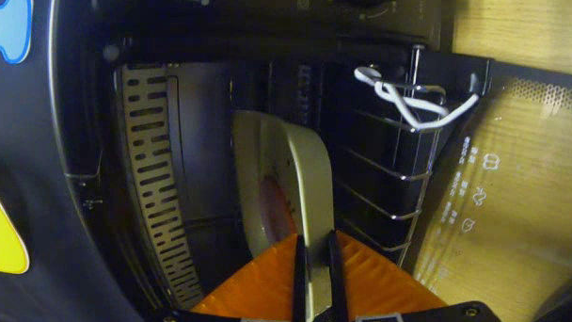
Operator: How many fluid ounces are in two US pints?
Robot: Two US pints are 32 US fluid ounces.
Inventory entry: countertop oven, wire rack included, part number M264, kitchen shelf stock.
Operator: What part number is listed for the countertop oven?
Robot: The listed part number is M264.
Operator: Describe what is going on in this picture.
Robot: A gripper with orange parts is holding the edge of a pale, cream-coloured dish. The dish is at the opening of a dark oven-like appliance with a wire rack inside. A wooden surface shows on the right, and blue and yellow shapes are at the left edge.
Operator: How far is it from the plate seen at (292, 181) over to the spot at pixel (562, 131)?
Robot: 13.8 centimetres
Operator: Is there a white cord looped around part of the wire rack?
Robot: Yes, there is.
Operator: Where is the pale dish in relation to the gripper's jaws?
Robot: The edge of the dish is between the gripper's jaws.
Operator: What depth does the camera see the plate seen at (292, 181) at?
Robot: 14.4 centimetres
